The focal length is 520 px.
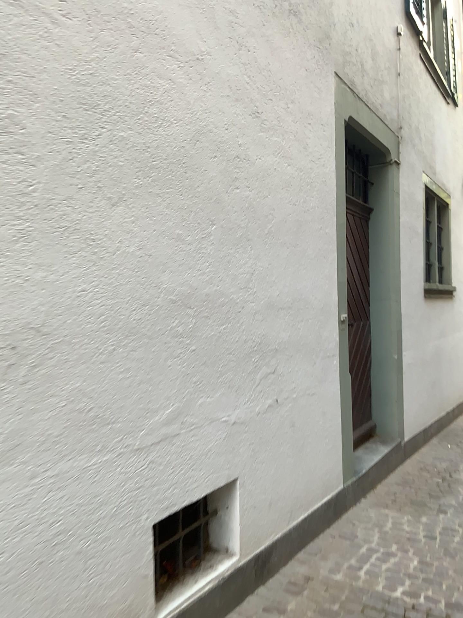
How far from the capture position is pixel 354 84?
4.11m

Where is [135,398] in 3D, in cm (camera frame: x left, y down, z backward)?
(36, 36, -193)

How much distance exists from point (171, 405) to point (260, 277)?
0.95m

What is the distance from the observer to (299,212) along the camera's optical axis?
3.18 m

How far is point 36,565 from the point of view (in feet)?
5.08

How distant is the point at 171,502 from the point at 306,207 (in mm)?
1976

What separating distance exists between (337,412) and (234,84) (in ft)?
7.43

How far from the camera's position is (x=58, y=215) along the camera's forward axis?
165 centimetres

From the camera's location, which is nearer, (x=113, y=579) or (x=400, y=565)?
(x=113, y=579)

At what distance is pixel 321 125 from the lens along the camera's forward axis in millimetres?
3502

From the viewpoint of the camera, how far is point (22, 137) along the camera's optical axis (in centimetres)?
153

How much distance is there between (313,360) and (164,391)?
1.48 metres

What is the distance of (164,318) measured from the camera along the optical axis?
2.09 metres

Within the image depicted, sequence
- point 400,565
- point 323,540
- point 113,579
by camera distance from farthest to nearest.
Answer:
point 323,540
point 400,565
point 113,579

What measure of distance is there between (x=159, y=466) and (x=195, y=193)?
3.82 ft

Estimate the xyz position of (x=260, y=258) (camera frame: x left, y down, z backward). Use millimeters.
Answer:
(-161, -236, -2773)

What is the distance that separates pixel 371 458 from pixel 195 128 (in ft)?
10.5

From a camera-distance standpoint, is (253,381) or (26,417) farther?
(253,381)

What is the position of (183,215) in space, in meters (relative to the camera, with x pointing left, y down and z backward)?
(0.20, -0.38, -2.22)

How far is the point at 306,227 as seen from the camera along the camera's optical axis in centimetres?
326

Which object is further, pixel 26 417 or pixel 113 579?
pixel 113 579

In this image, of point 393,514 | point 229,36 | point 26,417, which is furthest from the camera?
point 393,514

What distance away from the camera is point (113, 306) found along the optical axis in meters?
1.85
